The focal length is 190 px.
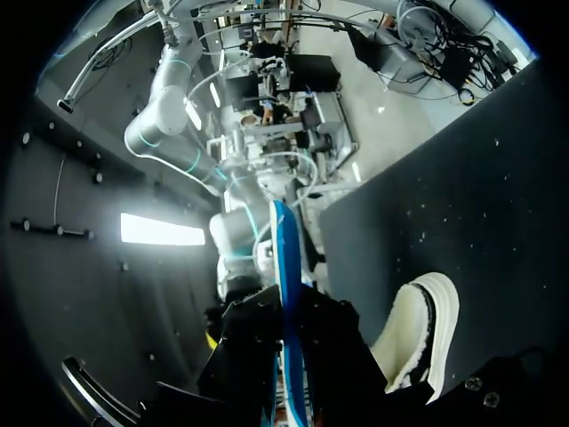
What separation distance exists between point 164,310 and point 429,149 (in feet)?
11.931

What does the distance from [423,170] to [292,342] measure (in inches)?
8.55

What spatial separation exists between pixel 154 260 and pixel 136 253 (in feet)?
1.499

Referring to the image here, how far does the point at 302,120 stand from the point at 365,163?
77.6cm

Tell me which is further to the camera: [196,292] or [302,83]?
[196,292]

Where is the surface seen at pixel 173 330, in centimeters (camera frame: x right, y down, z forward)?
(-210.0, 201.7, 247.7)

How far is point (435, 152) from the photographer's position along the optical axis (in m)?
0.148

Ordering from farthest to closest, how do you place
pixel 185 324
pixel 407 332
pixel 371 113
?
1. pixel 185 324
2. pixel 371 113
3. pixel 407 332

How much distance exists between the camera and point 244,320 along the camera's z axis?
7.4cm

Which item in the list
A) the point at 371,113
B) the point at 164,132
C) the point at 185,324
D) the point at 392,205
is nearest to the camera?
the point at 392,205

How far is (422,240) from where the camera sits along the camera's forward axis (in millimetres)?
194

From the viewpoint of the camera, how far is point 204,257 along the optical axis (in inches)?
172.88

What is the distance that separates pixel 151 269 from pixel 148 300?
522mm

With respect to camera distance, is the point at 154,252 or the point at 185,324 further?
the point at 185,324

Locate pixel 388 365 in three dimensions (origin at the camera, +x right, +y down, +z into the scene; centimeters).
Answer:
(12.1, 18.1, 15.5)

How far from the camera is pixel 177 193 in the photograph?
324.5 centimetres

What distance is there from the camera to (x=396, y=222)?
25.0 cm

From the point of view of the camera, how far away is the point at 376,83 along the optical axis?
41.46 inches

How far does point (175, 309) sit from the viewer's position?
2758 mm

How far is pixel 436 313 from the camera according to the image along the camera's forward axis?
0.129m

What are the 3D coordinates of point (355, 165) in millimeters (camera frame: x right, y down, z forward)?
(671, -554, 1803)

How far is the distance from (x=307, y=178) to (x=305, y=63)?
2.072 metres

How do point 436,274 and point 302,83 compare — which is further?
point 302,83
